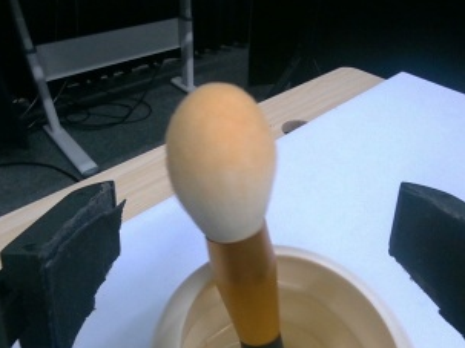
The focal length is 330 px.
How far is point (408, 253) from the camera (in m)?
0.09
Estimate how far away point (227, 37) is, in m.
2.38
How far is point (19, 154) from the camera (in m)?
1.47
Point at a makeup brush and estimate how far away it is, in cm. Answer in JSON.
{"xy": [220, 138], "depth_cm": 10.7}
